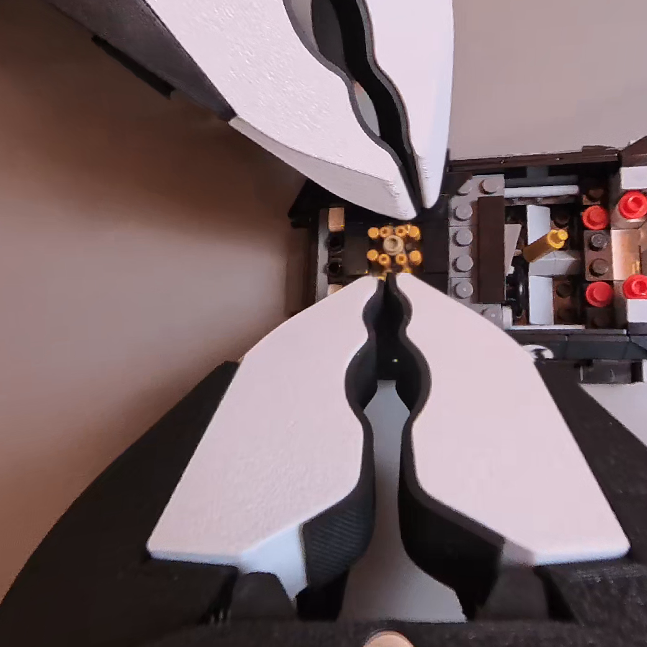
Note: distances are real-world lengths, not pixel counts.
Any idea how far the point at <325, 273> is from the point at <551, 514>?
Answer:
Approximately 4.2in.
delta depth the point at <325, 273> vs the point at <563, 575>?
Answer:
Roughly 4.0in.
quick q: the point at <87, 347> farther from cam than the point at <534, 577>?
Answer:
Yes
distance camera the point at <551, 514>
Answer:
The depth is 2.6in.
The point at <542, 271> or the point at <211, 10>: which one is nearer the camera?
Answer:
Looks like the point at <211, 10>.
